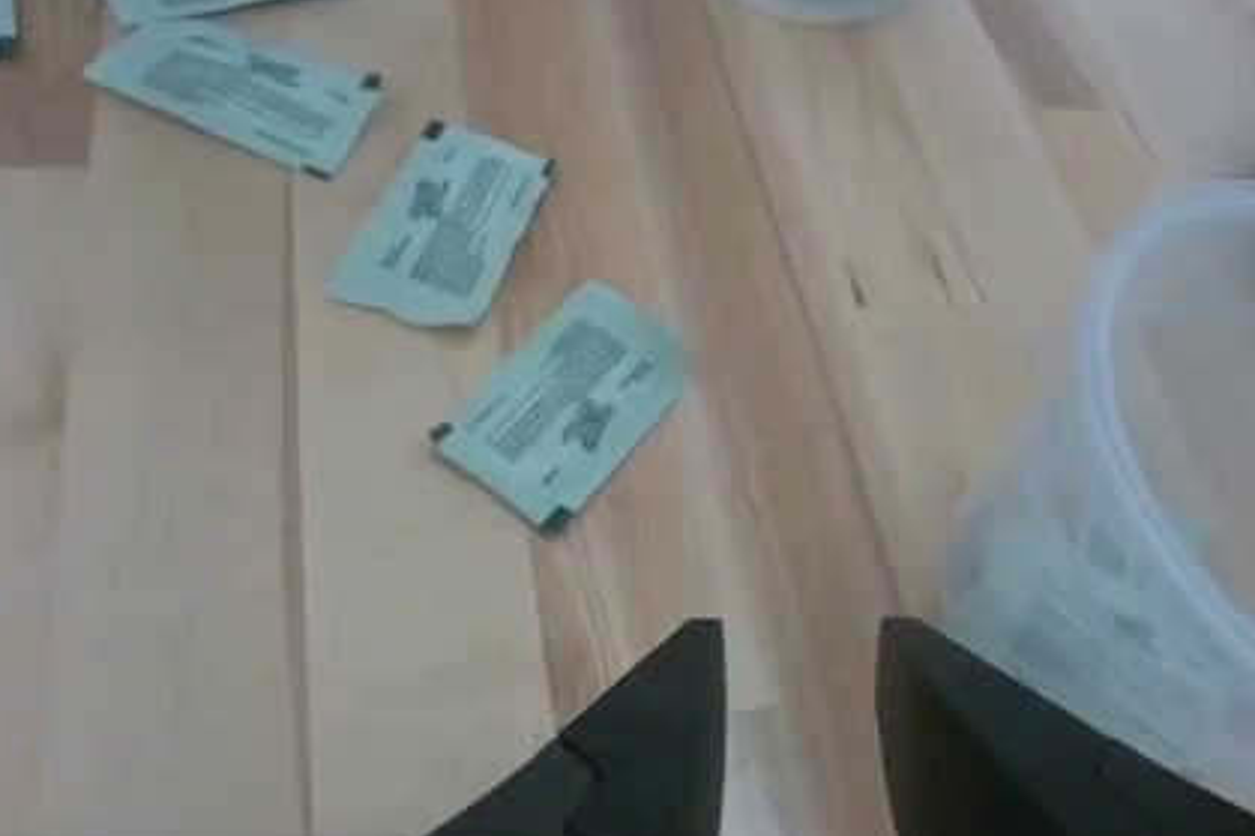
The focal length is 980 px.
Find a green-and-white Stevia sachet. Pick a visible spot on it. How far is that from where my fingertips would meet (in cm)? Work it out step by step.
Where the fingertips would meet: at (805, 656), depth: about 10.9 cm
Green-and-white Stevia sachet: at (259, 94), depth: about 24.2 cm
Ahead = object depth - fingertip depth = 24.2 - 10.9 = 13.3 cm
Right of the fingertips: about -12.4 cm
Down from the fingertips: about -11.8 cm
Straight-line distance = sqrt(ahead^2 + right^2 + down^2) = sqrt(13.3^2 + (-12.4)^2 + (-11.8)^2) = 21.7 cm
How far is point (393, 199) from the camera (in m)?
0.237
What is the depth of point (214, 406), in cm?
20.2
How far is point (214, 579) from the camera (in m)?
0.185
